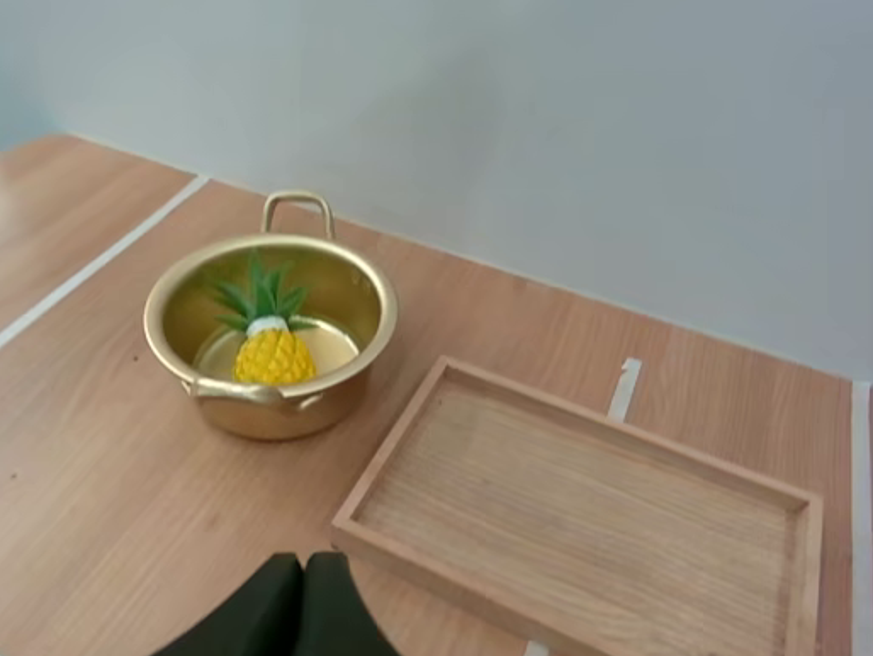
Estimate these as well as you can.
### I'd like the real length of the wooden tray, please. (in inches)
10.3 in

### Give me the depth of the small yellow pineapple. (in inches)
17.3 in

